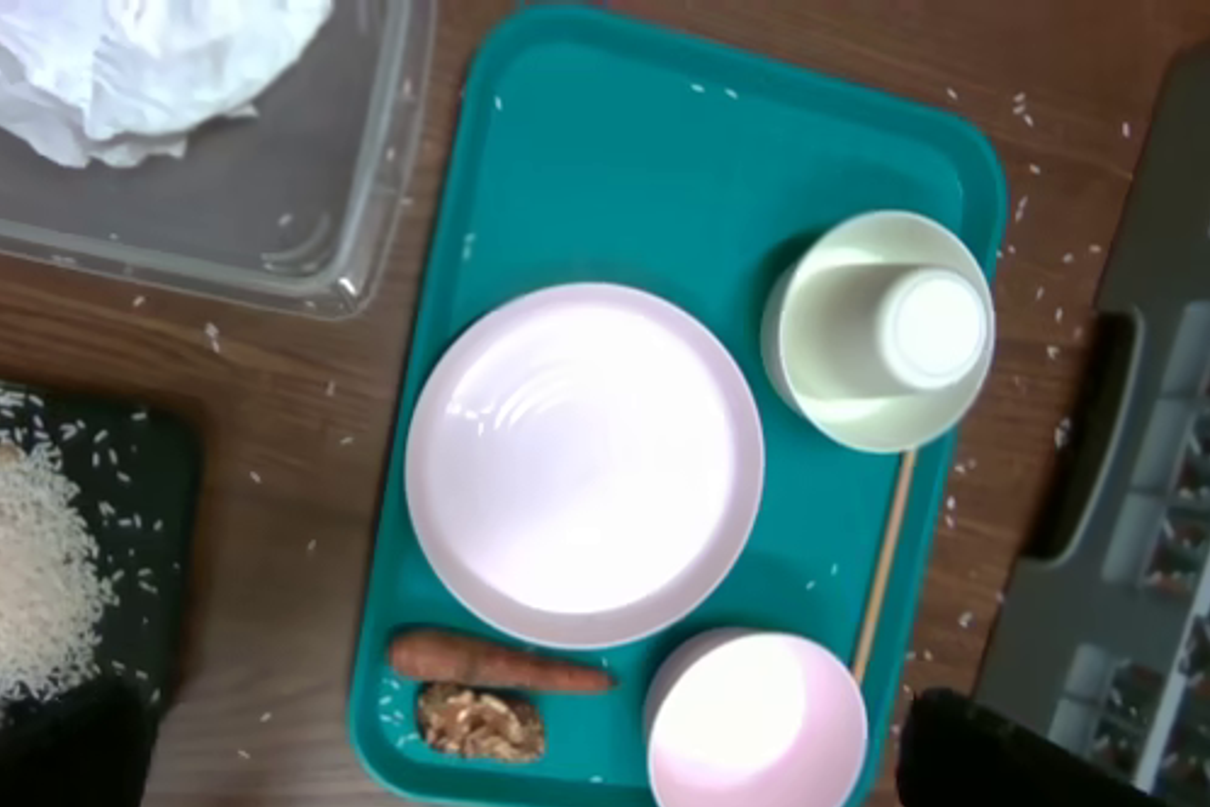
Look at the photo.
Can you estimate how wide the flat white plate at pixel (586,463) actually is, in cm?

18.6cm

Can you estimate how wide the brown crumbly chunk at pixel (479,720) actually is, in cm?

3.2cm

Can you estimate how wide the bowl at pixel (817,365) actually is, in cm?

11.9cm

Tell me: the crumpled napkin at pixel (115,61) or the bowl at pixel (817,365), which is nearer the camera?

the crumpled napkin

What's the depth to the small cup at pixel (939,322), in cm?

34.9cm

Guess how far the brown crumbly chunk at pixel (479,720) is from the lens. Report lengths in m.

0.411m

